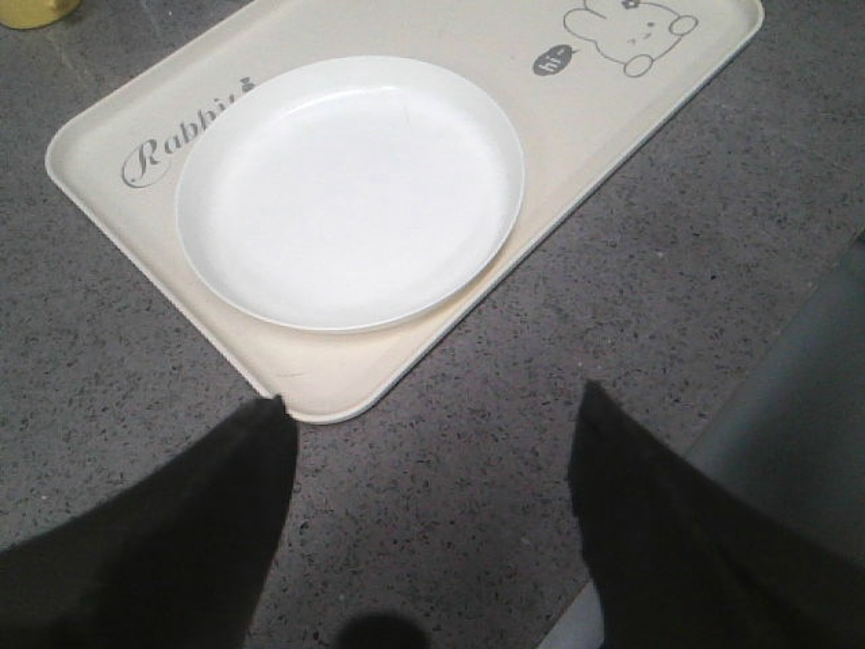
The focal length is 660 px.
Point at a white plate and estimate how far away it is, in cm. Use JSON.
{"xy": [349, 195], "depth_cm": 36.4}
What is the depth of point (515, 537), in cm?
27.1
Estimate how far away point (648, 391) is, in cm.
29.8
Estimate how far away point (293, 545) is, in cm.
27.6
